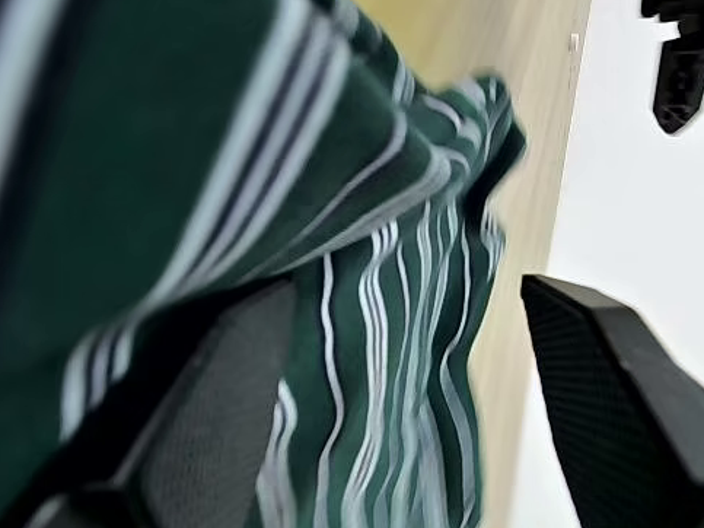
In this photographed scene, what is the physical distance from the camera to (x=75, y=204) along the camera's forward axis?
2.46 inches

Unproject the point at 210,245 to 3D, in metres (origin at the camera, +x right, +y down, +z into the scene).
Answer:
(-0.024, -0.003, 0.077)

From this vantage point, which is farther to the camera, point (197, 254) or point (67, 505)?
point (197, 254)

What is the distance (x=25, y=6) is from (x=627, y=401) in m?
0.094

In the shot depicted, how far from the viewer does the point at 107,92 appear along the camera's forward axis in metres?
0.061

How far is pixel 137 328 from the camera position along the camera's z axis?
71mm

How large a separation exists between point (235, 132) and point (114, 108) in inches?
0.73

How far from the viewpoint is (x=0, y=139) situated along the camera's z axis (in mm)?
55

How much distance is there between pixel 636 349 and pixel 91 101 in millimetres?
85

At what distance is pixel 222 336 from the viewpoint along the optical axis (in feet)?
0.228

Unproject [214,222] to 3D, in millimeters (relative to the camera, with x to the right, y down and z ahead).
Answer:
(-23, -7, 76)

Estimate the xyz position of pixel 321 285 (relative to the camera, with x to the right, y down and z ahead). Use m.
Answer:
(-0.008, 0.005, 0.116)

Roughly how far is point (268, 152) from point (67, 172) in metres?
0.032

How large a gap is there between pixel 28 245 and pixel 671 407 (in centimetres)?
8.9

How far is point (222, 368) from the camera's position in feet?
0.226

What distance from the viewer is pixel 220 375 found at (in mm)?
68

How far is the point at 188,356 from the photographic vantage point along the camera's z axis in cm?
6.5

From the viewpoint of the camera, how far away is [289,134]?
0.083 m
